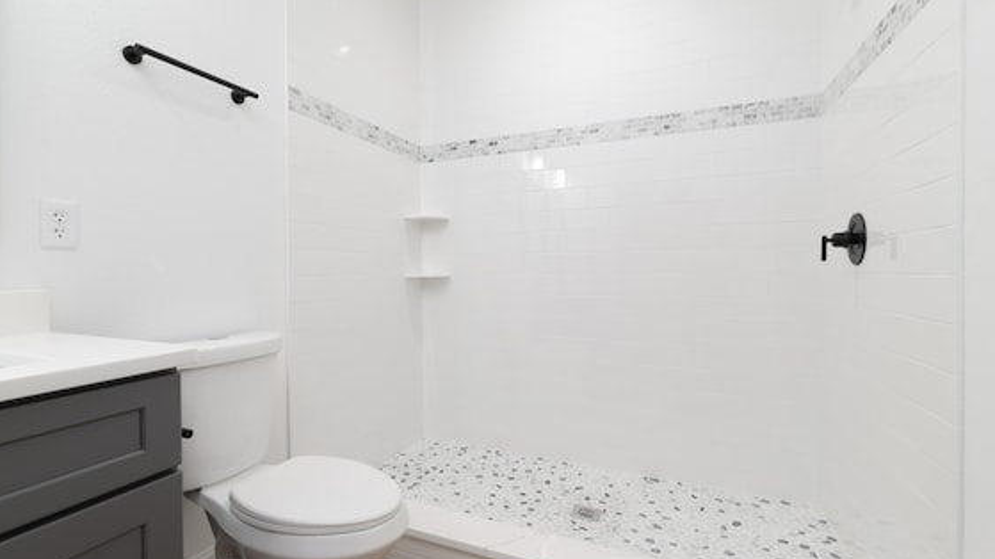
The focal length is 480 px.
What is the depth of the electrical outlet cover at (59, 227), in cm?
111.6
